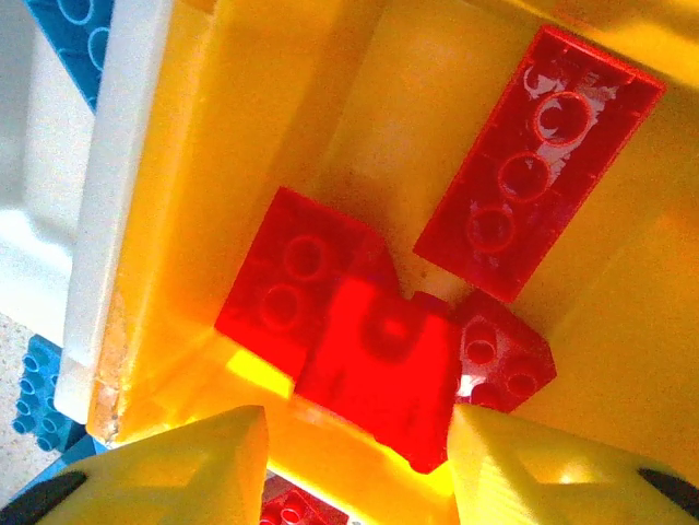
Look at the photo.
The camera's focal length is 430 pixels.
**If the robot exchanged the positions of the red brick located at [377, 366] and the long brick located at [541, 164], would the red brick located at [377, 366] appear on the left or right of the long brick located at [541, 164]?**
right

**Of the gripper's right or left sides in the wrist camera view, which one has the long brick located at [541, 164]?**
right

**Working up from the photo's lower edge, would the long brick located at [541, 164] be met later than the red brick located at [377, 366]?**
yes

